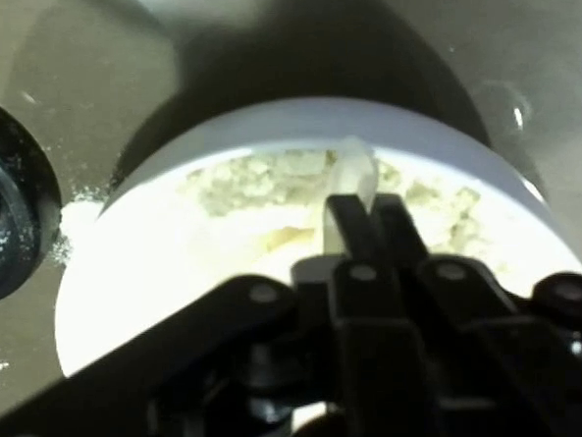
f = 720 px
distance camera the pale off-white fine powder near (249, 190)
(Unit: inches) Round it. Answer in a sentence.
=> The z-distance from the camera to the pale off-white fine powder near (249, 190) is 7 in.
Where in the image can you see the pale translucent handle-like strip?
=> (356, 165)
Looking at this photo, what's the depth of the spot at pixel (514, 282) in inches? Round it. Answer in a sentence.
=> The range from the camera to the spot at pixel (514, 282) is 8 in.
